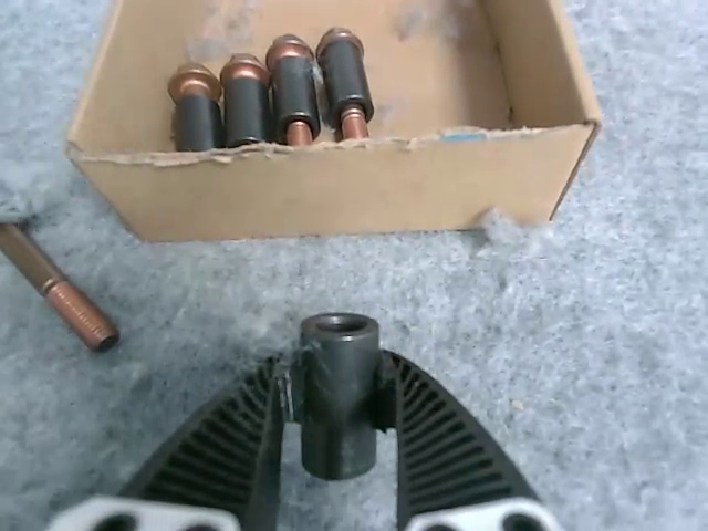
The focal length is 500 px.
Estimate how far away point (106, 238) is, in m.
0.18
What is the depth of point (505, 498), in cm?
7.8
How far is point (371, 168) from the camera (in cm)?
14.3
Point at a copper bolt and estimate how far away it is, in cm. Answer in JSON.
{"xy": [90, 323], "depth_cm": 15.9}
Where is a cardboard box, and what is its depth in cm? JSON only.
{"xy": [440, 87], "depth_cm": 21.6}
